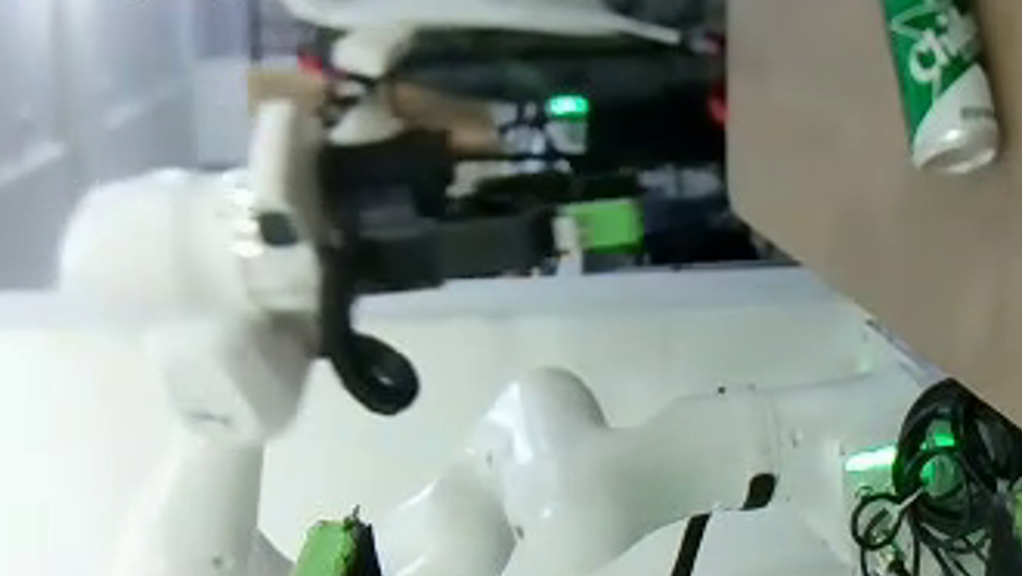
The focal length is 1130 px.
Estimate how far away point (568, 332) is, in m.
1.676
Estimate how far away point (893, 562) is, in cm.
93.4
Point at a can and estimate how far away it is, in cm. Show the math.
Location: (936, 51)
Edges: (894, 63), (979, 46)
Apparent span = √((979 − 894)² + (63 − 46)²) = 87 px
True span ≈ 5.0 cm
Distance = focal length × true span / apparent span = 1130 × 5.0 / 87 = 64.9 cm
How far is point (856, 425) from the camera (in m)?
0.993
